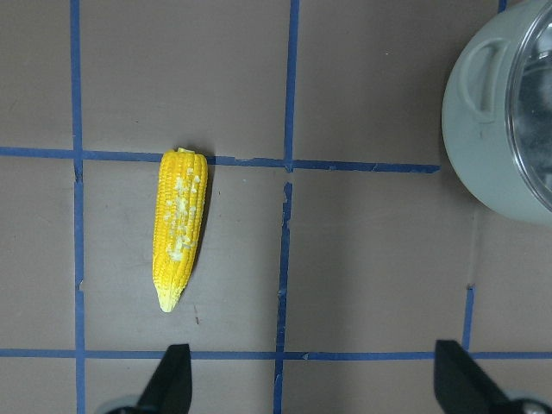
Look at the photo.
lateral move to align with the corn near (183, 170): left 11.3 cm
Vertical direction from the tool axis to the corn near (183, 170) in wrist view: up
the corn near (183, 170) axial distance ahead of gripper: 27.0 cm
